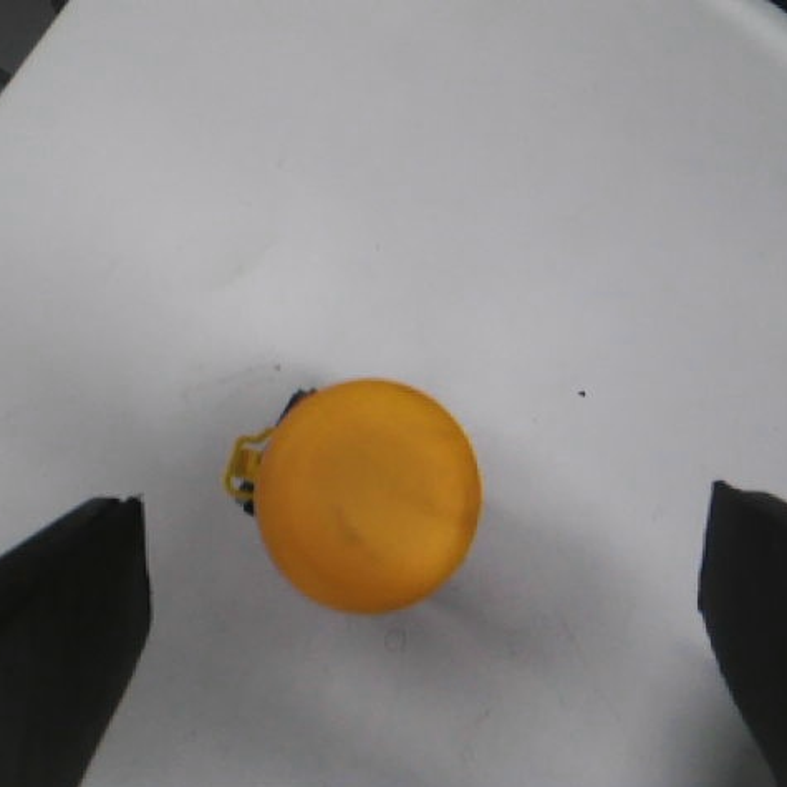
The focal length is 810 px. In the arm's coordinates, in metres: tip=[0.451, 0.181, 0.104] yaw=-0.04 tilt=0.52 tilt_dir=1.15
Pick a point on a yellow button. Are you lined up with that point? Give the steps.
Yellow button: pixel (366, 489)
Going straight down, the gripper lands at: (393, 576)
Offset right in the picture ≈ -0.006 m
Offset up in the picture ≈ 0.015 m
Picture right, in the arm's axes = (cos(yaw), sin(yaw)) = (cos(-0.04), sin(-0.04)) = (0.999, -0.040)
Picture up, in the arm's axes = (-sin(yaw), cos(yaw)) = (0.040, 0.999)
Move = offset right × picture right + offset up × picture up = -0.006 × (0.999, -0.040) + 0.015 × (0.040, 0.999) = (-0.005, 0.015) m
Goal = tip + move = (0.451, 0.181) + (-0.005, 0.015) = (0.446, 0.196) m
Length of the move = √((-0.005)² + 0.015²) = 0.016 m
Lined up (within 0.02 m)? 0.016 < 0.02, so yes
